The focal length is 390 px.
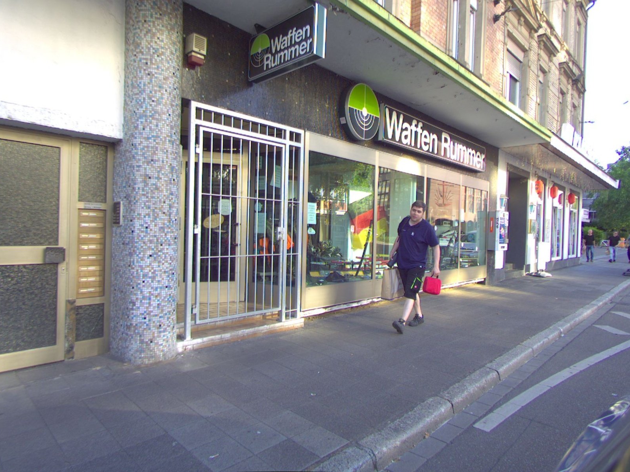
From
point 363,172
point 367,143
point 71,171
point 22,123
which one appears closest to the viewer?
point 22,123

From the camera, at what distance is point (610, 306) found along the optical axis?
8547mm

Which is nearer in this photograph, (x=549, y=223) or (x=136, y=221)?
(x=136, y=221)

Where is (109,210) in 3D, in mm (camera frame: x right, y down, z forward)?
(-2221, -263, 4064)

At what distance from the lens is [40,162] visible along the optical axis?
3544 millimetres

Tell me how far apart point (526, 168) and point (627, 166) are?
171 ft

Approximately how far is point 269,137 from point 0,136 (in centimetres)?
282

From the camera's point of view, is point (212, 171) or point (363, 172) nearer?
point (212, 171)

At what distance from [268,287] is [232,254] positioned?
125 centimetres

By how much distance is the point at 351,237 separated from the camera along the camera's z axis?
7800 millimetres

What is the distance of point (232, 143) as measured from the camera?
15.4 ft

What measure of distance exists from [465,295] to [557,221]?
1071 centimetres

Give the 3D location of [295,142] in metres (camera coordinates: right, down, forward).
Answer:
(-0.28, -1.22, 5.31)

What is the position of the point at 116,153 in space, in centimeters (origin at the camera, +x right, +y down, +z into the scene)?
(-215, -85, 407)

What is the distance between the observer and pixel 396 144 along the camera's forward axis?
725 cm

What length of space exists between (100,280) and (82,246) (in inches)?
15.6

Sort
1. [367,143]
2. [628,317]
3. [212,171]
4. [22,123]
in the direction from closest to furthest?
[22,123] < [212,171] < [367,143] < [628,317]

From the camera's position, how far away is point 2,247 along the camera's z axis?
3.38m

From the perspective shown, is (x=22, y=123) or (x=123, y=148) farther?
(x=123, y=148)

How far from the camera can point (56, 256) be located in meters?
3.64

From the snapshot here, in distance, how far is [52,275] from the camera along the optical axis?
144 inches

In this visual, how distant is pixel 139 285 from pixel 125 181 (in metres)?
1.03

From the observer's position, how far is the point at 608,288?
10932mm
